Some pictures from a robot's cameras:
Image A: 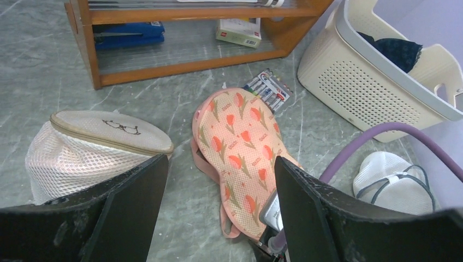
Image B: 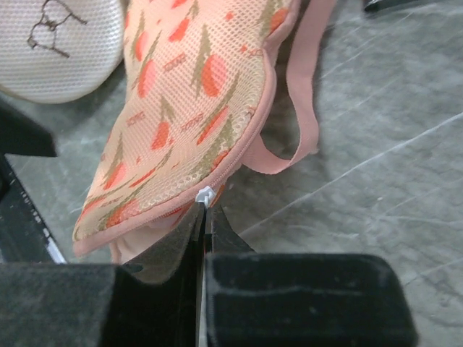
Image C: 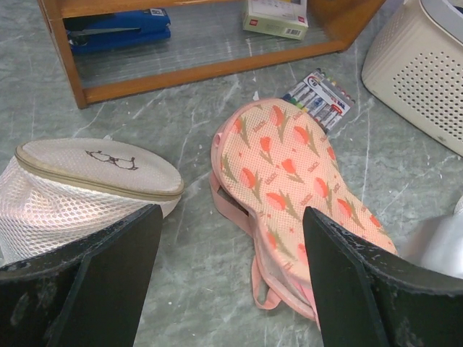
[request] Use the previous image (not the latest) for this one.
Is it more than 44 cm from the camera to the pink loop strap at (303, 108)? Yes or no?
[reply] no
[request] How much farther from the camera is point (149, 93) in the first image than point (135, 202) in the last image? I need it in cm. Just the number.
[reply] 18.6
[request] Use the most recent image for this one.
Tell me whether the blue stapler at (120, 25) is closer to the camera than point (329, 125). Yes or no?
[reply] yes
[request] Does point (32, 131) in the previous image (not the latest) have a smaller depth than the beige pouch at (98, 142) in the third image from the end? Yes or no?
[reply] yes
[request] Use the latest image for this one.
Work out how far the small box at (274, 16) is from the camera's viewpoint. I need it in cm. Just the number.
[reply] 52.7
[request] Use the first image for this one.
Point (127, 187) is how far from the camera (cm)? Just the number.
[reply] 9.2
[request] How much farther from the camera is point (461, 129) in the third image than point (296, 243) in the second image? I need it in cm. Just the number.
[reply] 30.7
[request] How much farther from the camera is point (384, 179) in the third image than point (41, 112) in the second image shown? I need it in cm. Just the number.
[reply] 14.3
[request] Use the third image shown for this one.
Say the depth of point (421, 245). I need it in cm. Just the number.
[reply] 48.0
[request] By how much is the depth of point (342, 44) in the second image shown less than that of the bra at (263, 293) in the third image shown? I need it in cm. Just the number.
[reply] 15.2
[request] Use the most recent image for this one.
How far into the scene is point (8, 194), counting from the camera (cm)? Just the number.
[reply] 27.7
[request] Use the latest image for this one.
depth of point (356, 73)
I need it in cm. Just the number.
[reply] 59.8
